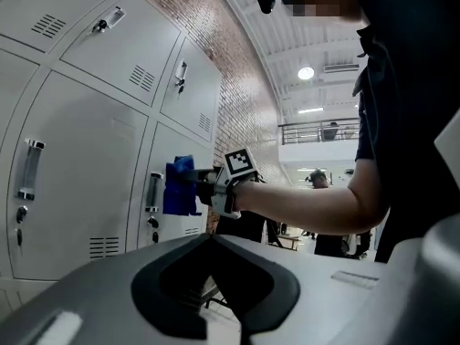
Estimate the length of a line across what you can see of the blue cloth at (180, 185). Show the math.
Real size: about 7.5 cm
Endpoints: (165, 187), (194, 185)
Size in pixels = sqrt((194 - 165)^2 + (187 - 185)^2) = 29 px
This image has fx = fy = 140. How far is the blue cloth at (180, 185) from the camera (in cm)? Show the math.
Distance = focal length * real size / size in pixels = 140 * 7.5 / 29 = 36.2 cm
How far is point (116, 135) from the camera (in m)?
0.277
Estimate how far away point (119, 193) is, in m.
0.280
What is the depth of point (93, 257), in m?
0.213
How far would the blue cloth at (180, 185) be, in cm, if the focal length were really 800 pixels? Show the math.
Distance = focal length * real size / size in pixels = 800 * 7.5 / 29 = 206.9 cm
